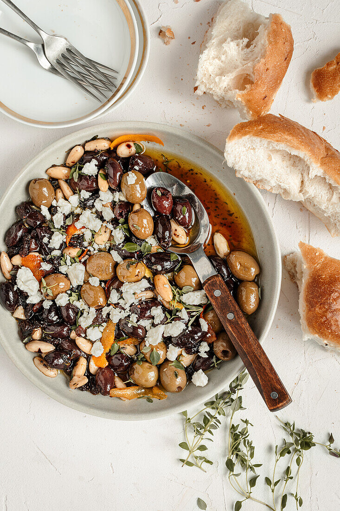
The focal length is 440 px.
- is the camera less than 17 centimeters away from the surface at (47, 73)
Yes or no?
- No
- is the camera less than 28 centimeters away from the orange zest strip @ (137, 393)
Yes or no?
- No
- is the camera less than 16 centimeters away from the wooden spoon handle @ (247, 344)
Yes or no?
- No
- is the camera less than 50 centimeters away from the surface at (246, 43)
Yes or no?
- Yes
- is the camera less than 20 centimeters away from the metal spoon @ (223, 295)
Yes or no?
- No
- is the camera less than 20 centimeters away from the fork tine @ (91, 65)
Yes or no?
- No
